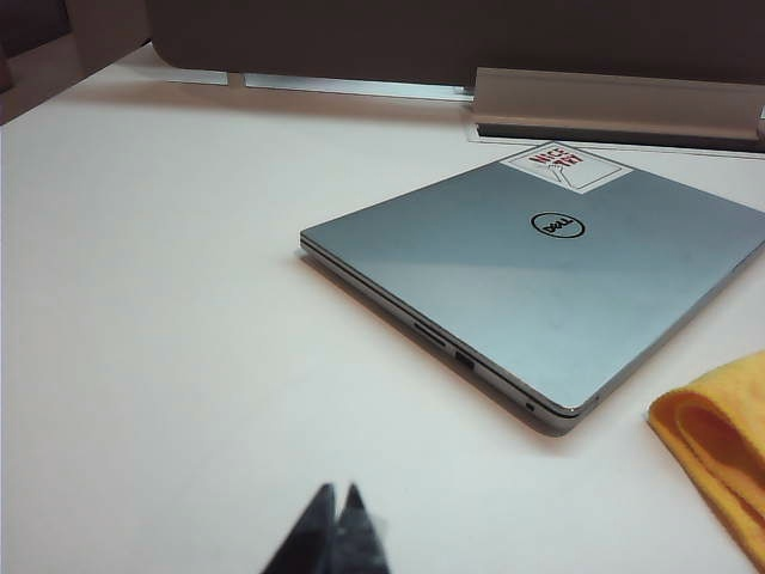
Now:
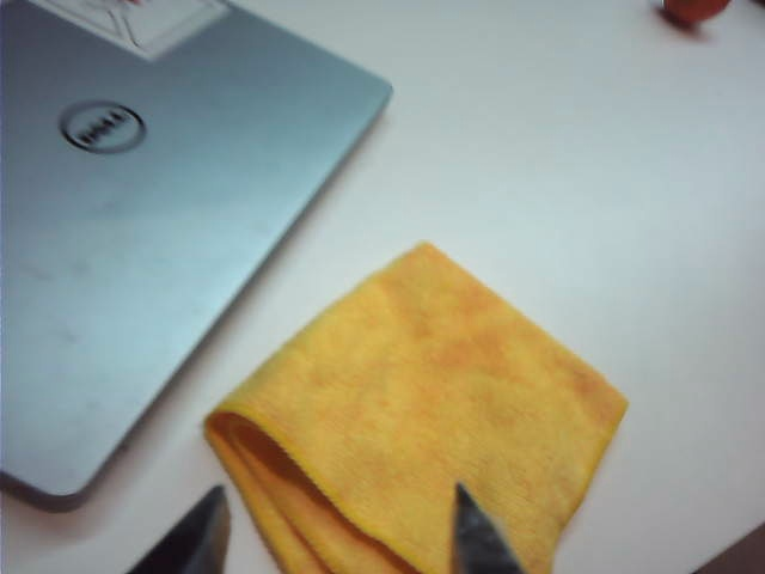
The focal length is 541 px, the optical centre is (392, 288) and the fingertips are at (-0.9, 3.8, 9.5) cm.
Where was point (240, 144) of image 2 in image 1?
[658, 243]
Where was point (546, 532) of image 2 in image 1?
out of view
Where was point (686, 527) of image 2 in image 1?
out of view
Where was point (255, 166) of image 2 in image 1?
[672, 256]
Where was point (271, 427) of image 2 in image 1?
[725, 405]
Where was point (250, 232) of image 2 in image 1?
[676, 292]
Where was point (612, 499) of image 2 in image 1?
out of view
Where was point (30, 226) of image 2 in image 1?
[518, 267]
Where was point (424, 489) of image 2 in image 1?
out of view
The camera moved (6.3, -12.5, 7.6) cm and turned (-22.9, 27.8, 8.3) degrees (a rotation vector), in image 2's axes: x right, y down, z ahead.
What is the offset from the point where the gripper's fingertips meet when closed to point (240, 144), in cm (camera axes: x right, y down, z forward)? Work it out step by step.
Match in image 1: (658, 243)
Lens distortion: small
Corrected for the turn = (658, 243) rotated by (22.9, -27.8, -8.3) degrees = (363, -2)
Disparity in y = -2 - 144 = -146 px
Pixels from centre = -2 - 288 = -290 px
Depth = (focal length · move down - pixels from centre · move ahead) / disparity = (541 · (-12.5) - (-290) · 7.6) / (-146) = (-6762.5 - (-2204)) / (-146) = -4558.5 / (-146) = 31.2 cm
Right of the camera = (x - centre x) · depth / focal length = (240 - 392) · 31.2 / 541 = -8.8 cm
Down from the camera = (y - centre y) · depth / focal length = (144 - 288) · 31.2 / 541 = -8.3 cm
From the fingertips = (right, down, depth) - fingertips = (-8.8, -8.3, 31.2) - (-0.9, 3.8, 9.5) = (-7.9, -12.1, 21.7) cm
Between the fingers? no
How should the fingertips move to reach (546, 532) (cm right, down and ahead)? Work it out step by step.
Match in image 1: out of view, so can't triangulate
Estimated depth ≈ 23.0 cm
Right of the camera = (x - centre x) · depth / focal length = (546 - 392) · 23.0 / 541 = 6.5 cm
Down from the camera = (y - centre y) · depth / focal length = (532 - 288) · 23.0 / 541 = 10.4 cm
From the fingertips = (right, down, depth) - fingertips = (6.5, 10.4, 23.0) - (-0.9, 3.8, 9.5) = (7.4, 6.6, 13.5) cm
Between the fingers? no
